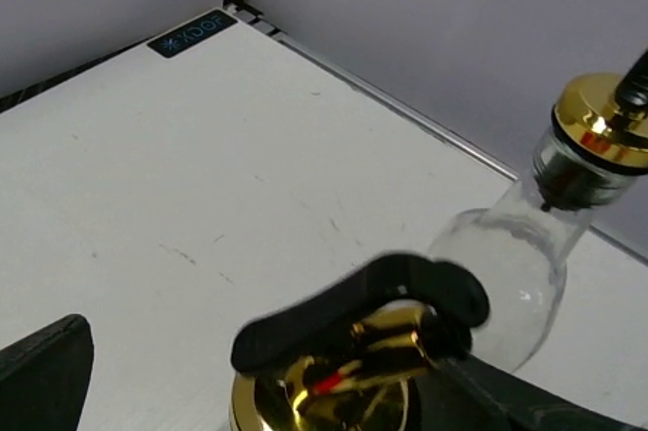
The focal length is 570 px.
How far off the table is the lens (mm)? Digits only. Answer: 359
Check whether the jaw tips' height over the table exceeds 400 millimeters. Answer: nope
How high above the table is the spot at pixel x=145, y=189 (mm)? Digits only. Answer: 0
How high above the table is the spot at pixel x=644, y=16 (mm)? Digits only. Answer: 146
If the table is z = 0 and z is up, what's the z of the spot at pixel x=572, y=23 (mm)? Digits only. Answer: 119
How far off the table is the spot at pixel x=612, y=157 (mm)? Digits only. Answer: 261
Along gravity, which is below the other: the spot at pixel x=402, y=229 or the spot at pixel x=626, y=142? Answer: spot at pixel x=402, y=229
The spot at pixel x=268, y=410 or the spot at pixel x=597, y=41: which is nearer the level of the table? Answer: spot at pixel x=597, y=41
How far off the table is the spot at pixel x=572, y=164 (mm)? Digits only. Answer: 253
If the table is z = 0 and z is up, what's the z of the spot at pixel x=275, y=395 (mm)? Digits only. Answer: 266
